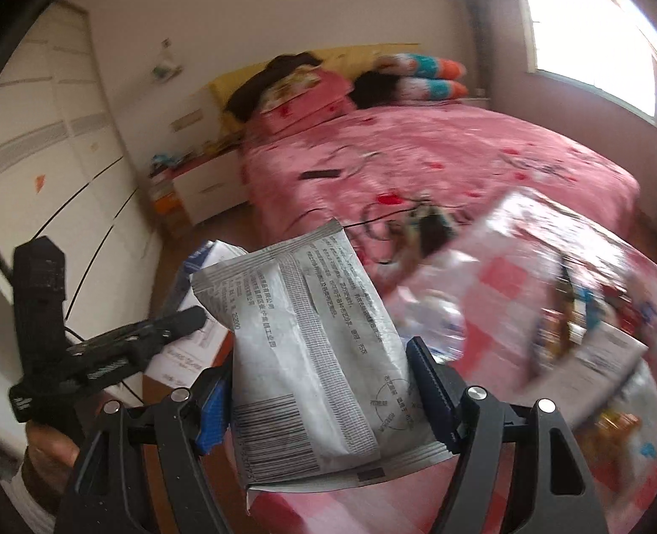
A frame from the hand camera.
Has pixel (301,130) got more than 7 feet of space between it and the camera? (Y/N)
N.

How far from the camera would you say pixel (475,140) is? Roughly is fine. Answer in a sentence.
Its depth is about 3 feet.

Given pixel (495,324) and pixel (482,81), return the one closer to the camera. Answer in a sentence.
It looks like pixel (495,324) is nearer.

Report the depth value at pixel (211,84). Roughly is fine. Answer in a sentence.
That's 5 feet.

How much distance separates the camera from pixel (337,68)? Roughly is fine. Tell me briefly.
Approximately 5 feet.

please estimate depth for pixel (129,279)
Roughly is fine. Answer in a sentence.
The camera is 4 feet from pixel (129,279).

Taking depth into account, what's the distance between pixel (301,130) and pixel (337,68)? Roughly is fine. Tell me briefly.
Estimated: 3 feet.

